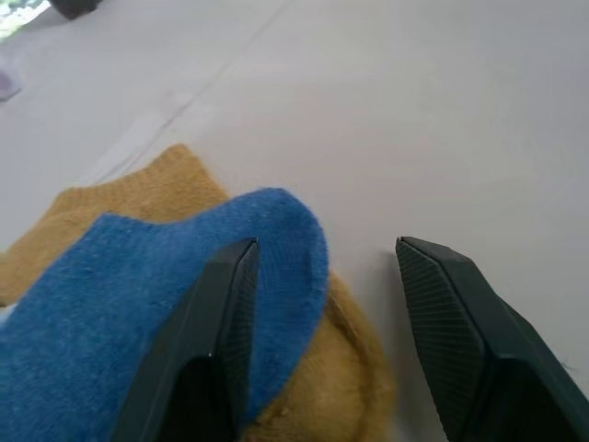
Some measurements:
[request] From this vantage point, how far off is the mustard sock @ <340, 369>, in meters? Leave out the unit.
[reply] 0.086
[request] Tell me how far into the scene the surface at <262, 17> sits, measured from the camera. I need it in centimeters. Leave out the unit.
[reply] 23.2
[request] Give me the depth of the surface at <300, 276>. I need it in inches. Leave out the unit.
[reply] 4.1
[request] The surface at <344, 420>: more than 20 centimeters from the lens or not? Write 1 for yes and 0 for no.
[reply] 0
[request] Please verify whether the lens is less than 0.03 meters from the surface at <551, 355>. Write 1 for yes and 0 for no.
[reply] 0
